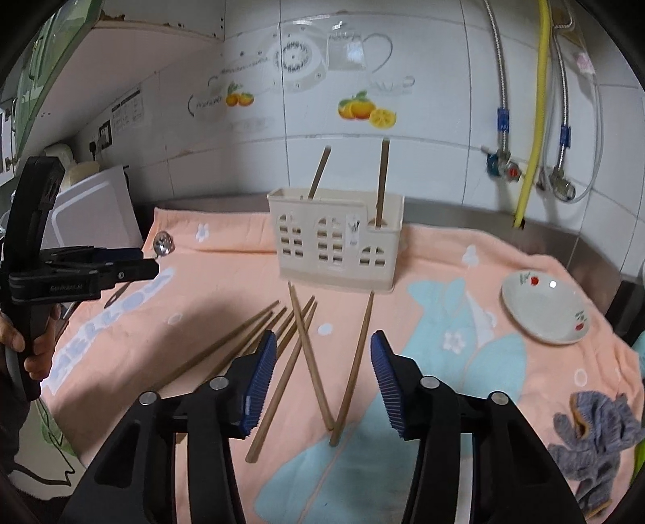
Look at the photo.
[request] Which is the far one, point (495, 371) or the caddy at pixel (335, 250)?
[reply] the caddy at pixel (335, 250)
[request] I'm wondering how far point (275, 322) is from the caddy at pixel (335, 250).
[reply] 13.2 cm
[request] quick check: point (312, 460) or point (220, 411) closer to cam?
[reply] point (220, 411)
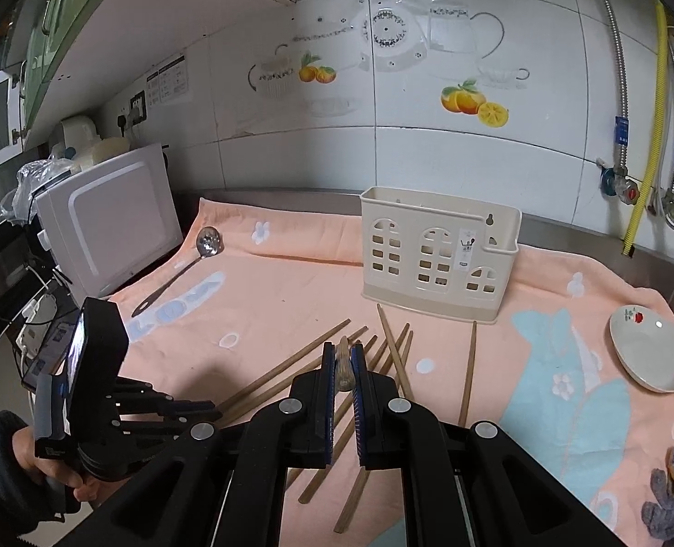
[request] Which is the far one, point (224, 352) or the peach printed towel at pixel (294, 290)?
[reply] the peach printed towel at pixel (294, 290)
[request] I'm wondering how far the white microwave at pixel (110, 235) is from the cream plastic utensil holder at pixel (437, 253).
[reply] 55.4 cm
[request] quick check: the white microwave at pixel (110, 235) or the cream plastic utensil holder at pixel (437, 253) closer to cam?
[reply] the cream plastic utensil holder
